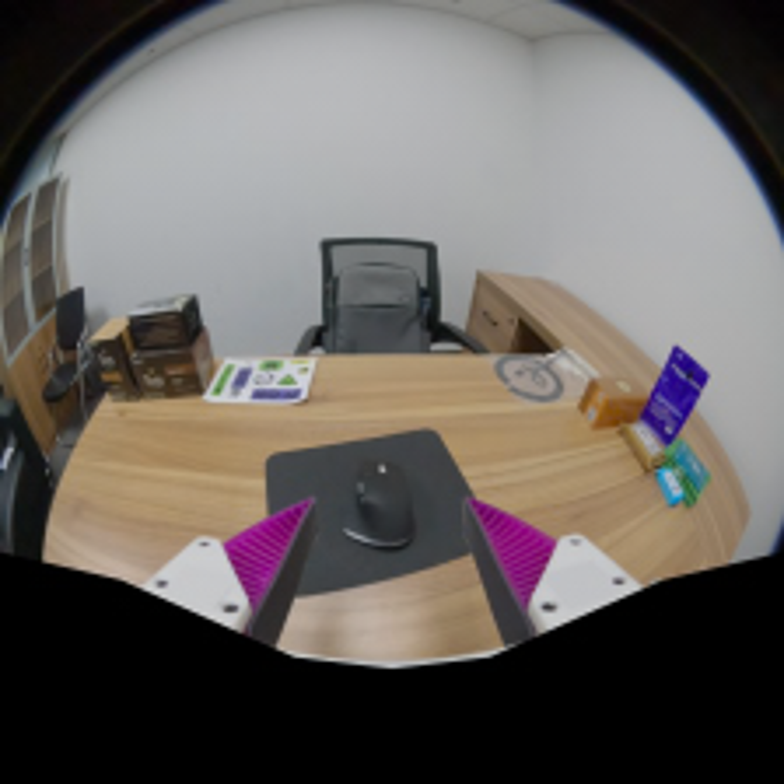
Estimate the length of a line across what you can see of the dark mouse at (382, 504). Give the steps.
True span ≈ 5.9 cm
Edges: (359, 499), (410, 511)
Span in pixels = √((410 - 359)² + (511 - 499)²) = 52 px
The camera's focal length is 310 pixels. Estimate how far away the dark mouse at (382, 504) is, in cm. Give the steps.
Distance = focal length × true span / span in pixels = 310 × 5.9 / 52 = 35.2 cm
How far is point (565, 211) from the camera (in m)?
1.18
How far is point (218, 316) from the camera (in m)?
1.60
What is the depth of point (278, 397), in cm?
49.9
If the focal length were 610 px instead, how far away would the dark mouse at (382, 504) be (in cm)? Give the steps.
Distance = focal length × true span / span in pixels = 610 × 5.9 / 52 = 69.2 cm
